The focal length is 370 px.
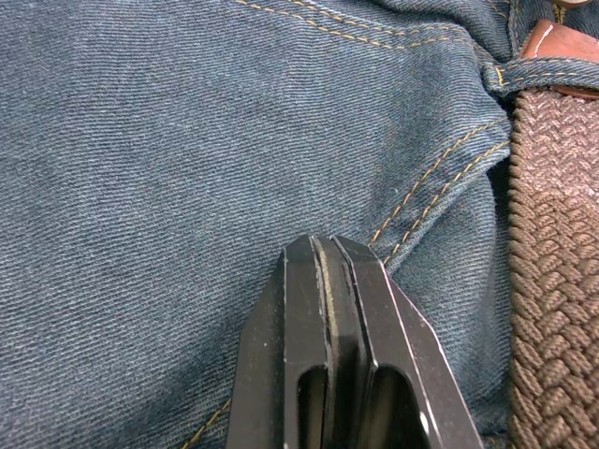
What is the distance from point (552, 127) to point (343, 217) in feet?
0.227

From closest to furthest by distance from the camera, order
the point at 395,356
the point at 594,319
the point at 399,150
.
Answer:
1. the point at 395,356
2. the point at 594,319
3. the point at 399,150

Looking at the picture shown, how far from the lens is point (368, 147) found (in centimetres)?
10.9

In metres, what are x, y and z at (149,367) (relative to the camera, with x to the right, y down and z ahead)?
(-0.032, 0.030, 0.078)

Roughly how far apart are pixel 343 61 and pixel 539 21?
7.5 cm

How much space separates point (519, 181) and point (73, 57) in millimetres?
123

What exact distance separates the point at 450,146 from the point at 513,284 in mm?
39

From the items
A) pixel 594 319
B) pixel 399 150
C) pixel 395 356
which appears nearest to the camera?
pixel 395 356

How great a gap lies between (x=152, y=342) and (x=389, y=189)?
71mm

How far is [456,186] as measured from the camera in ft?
0.308

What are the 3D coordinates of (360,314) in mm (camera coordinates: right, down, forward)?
(11, 16, 63)

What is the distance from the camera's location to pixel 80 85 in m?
0.095

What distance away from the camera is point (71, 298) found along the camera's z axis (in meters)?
0.079

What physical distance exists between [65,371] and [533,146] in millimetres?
129

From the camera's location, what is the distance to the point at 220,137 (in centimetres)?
10.0

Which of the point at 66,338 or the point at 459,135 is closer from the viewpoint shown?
the point at 66,338

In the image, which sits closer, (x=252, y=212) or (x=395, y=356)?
(x=395, y=356)

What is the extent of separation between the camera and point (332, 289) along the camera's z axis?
0.068m

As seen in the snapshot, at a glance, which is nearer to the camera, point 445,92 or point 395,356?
point 395,356

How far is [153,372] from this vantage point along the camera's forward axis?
7.7cm

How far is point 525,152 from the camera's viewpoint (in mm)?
102

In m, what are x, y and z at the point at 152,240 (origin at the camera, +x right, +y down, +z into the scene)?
(-0.035, 0.004, 0.088)

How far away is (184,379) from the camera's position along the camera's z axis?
0.080 meters
